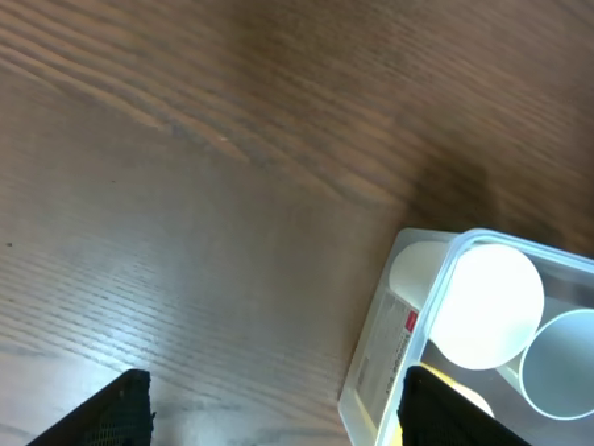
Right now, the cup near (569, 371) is 30.0 cm from the gripper tips.
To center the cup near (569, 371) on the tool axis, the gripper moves 21.3 cm right and 14.2 cm down.
